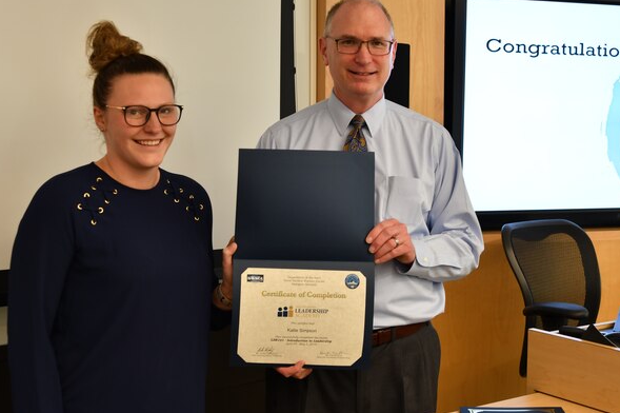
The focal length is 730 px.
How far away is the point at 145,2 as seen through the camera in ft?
8.64

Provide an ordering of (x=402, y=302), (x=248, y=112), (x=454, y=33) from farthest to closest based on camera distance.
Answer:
(x=454, y=33), (x=248, y=112), (x=402, y=302)

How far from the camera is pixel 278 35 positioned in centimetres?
309

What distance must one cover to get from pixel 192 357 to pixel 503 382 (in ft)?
8.99

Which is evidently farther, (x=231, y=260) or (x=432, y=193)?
(x=432, y=193)

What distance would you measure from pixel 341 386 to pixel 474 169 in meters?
2.18

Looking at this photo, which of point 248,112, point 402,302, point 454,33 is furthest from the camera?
point 454,33

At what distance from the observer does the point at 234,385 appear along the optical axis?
3034 millimetres

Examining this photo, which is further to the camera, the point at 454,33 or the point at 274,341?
the point at 454,33

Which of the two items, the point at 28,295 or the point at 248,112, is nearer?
the point at 28,295

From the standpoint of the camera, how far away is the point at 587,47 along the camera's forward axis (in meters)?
4.06

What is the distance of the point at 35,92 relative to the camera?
2.35 m

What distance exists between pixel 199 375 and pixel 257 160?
21.7 inches

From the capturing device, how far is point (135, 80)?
1.72 meters

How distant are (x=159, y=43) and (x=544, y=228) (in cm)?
199

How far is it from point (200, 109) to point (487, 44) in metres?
1.79

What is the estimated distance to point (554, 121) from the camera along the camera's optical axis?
13.3 feet

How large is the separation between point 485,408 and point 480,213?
2.08 meters

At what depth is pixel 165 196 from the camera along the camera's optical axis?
1.79 m

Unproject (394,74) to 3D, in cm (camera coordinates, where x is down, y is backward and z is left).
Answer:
(-65, -355, -41)

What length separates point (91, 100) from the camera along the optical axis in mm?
2479

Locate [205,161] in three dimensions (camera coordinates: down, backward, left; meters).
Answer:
(-0.18, -2.85, 0.41)

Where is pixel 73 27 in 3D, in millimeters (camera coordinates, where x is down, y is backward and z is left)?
(-604, -2436, 802)
